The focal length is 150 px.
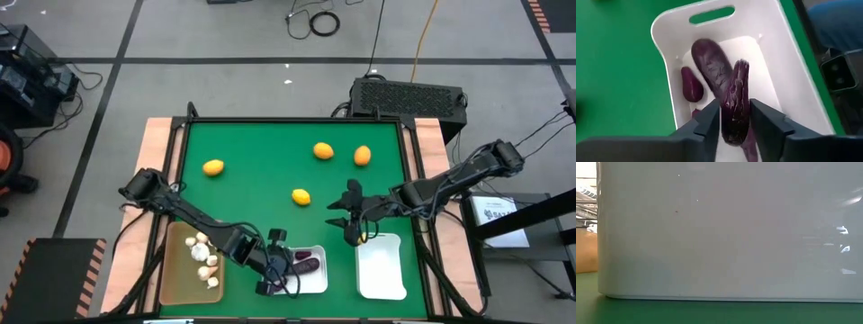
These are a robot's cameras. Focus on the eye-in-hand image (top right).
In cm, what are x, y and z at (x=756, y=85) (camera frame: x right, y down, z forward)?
(5.1, 0.4, 21.1)

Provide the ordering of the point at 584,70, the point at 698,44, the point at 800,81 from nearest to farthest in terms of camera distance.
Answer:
the point at 800,81 < the point at 698,44 < the point at 584,70

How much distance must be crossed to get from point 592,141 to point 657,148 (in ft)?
0.051

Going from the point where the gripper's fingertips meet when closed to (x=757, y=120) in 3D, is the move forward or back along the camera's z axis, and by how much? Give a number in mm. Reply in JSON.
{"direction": "back", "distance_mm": 22}

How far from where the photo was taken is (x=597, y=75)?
227 mm

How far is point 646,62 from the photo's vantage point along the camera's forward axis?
0.755 ft

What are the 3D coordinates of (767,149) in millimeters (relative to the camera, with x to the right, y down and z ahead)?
(24, 35, 75)

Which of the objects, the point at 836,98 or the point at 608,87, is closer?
the point at 836,98

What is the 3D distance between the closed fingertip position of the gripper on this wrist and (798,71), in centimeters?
8.3

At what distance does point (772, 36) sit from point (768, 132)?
0.452ft

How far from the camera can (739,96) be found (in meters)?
0.096

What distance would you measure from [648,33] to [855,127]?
0.339m

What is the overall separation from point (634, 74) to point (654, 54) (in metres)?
0.044

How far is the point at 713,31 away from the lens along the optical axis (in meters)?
0.198

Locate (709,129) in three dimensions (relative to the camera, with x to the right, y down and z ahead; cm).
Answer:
(-0.5, 2.1, 6.5)

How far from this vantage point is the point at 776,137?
0.065 meters

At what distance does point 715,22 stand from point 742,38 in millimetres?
59

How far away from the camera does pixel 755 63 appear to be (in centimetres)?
21.8

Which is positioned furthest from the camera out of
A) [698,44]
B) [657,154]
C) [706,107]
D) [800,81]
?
[698,44]

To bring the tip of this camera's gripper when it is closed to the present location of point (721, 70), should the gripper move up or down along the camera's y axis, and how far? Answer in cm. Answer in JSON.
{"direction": "up", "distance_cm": 3.3}

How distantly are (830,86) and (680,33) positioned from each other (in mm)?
216

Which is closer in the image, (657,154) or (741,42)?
(657,154)

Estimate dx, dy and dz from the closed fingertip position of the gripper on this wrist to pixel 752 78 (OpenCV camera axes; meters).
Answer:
(0.037, -0.025, 0.105)

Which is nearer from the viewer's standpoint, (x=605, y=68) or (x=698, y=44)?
(x=698, y=44)

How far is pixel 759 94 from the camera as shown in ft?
0.681

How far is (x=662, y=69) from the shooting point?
0.745 feet

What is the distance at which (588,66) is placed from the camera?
0.231 metres
